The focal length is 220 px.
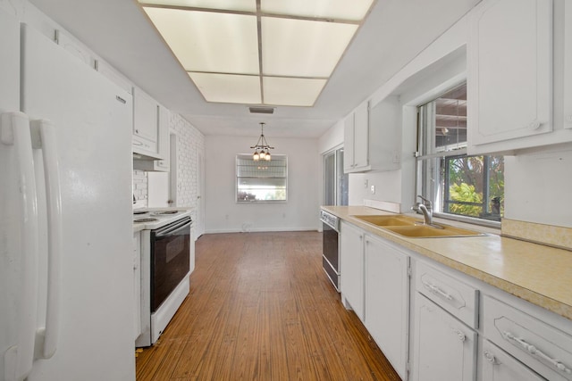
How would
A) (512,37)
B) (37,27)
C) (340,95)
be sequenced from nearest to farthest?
(512,37) → (37,27) → (340,95)

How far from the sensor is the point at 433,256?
100 centimetres

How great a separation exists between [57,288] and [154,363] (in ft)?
4.37

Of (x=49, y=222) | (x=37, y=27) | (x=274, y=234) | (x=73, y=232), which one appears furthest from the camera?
(x=274, y=234)

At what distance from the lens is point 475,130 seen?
1.25 meters

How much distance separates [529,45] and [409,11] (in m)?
0.73

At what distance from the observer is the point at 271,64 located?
2.10 meters

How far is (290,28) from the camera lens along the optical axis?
5.37 feet

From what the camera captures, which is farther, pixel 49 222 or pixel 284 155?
pixel 284 155

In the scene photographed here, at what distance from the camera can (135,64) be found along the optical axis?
2.08 metres

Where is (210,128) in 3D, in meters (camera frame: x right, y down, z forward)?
(-1.67, -1.37, 4.81)

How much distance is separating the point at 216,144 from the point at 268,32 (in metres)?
4.16

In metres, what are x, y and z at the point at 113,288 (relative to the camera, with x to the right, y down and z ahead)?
(-0.75, 0.43, 0.94)

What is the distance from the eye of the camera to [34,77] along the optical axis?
621mm

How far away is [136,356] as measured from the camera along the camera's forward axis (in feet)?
5.16

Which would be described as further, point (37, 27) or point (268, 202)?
point (268, 202)

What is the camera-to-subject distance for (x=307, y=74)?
88.6 inches

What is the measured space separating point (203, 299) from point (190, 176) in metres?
2.77

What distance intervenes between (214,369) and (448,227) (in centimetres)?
192

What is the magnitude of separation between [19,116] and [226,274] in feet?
9.22

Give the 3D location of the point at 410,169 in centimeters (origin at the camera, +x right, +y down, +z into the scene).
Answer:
(133, -23, 231)

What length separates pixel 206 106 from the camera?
3.18m

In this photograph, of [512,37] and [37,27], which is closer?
[512,37]
